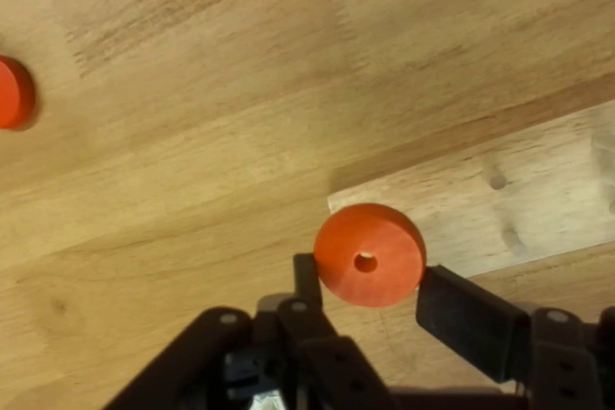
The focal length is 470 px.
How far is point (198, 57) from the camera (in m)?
0.220
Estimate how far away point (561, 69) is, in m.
0.185
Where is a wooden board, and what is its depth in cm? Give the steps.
Location: (504, 203)
Endpoints: (507, 135), (547, 256)
Span in the image = √((547 - 507)² + (256 - 135)²) = 127 px
Real span ≈ 5.3 cm
Depth = focal length × real span / span in the image = 470 × 5.3 / 127 = 19.6 cm
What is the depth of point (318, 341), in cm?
10.3
